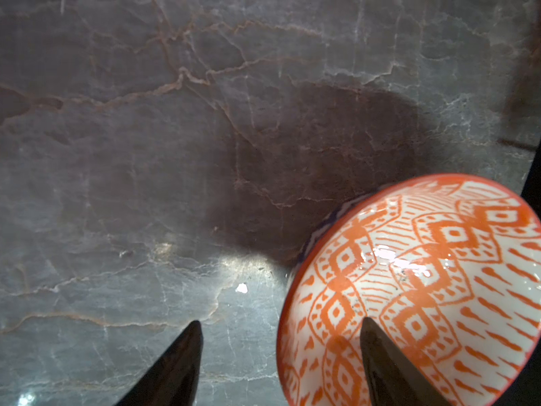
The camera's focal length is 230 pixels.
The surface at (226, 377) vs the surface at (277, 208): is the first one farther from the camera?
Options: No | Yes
Yes
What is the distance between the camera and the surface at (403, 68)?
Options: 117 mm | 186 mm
117 mm
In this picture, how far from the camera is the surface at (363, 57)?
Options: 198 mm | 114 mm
114 mm
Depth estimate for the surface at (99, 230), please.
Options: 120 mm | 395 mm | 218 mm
120 mm
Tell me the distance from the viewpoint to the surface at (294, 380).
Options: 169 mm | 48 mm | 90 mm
90 mm
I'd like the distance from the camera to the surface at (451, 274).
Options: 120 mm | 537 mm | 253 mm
120 mm
